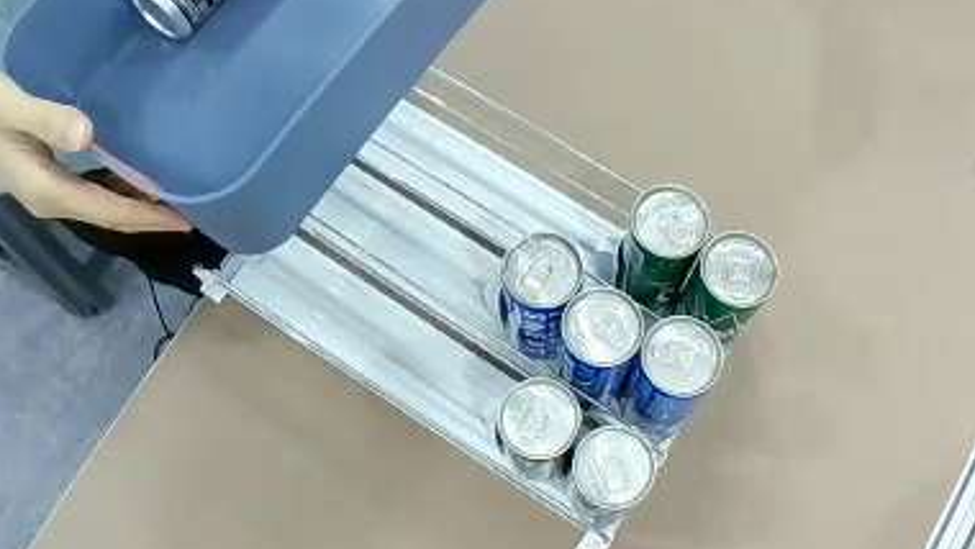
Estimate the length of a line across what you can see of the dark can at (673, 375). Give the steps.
Actual size ≈ 4.4 cm
Edges: (641, 355), (701, 394)
Size in the image = sqrt((701 - 641)^2 + (394 - 355)^2) = 72 px
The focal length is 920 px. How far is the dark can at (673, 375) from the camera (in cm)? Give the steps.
Depth = focal length * actual size / size in the image = 920 * 4.4 / 72 = 56.2 cm
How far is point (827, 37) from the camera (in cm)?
78.7
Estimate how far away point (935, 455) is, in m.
0.678
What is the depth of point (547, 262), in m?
0.581
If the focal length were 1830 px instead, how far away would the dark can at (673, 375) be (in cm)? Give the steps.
Depth = focal length * actual size / size in the image = 1830 * 4.4 / 72 = 111.8 cm
